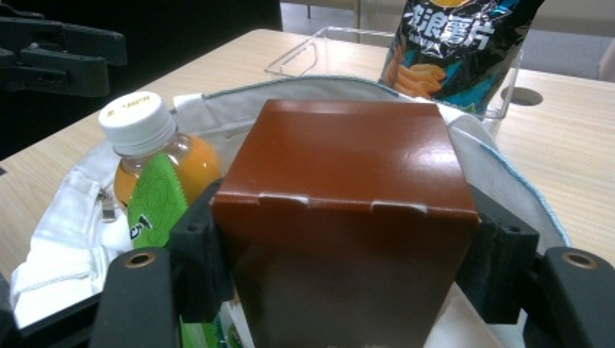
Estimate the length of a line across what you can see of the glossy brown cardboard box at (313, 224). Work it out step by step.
Actual span ≈ 5.8 cm
Edges: (216, 224), (476, 224)
Span in the image = 476 − 216 = 260 px
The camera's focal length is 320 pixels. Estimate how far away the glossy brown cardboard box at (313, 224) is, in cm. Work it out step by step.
Distance = focal length × actual span / span in the image = 320 × 5.8 / 260 = 7.1 cm
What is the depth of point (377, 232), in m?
0.071
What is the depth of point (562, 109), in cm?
39.1
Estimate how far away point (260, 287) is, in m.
0.088
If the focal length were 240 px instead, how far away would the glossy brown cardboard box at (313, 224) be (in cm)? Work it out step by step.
Distance = focal length × actual span / span in the image = 240 × 5.8 / 260 = 5.4 cm
